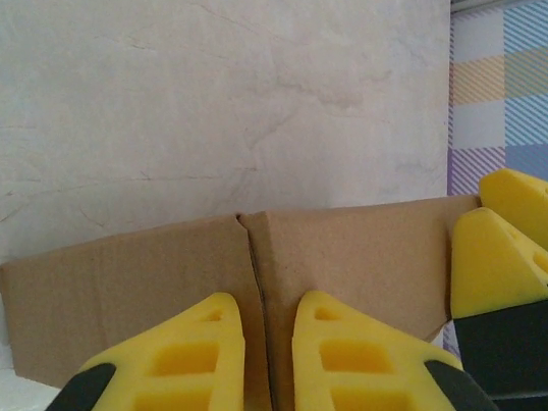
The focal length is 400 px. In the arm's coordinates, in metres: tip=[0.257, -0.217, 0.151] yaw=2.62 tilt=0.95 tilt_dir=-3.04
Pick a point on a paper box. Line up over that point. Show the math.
Paper box: pixel (126, 278)
Going straight down, the gripper lands at: (266, 319)
Error right in the image ~ -0.005 m
Error up in the image ~ 0.002 m
Image right, in the arm's axes = (cos(yaw), sin(yaw)) = (cos(2.62), sin(2.62)) = (-0.867, 0.498)
Image up, in the arm's axes = (-sin(yaw), cos(yaw)) = (-0.498, -0.867)
Move = error right * image right + error up * image up = -0.005 * (-0.867, 0.498) + 0.002 * (-0.498, -0.867) = (0.003, -0.004) m
Target = tip + move = (0.257, -0.217) + (0.003, -0.004) = (0.260, -0.221) m
Distance to move = sqrt(0.003**2 + (-0.004)**2) = 0.005 m
Lined up to begin with (within 0.02 m)? 0.005 < 0.02, so yes
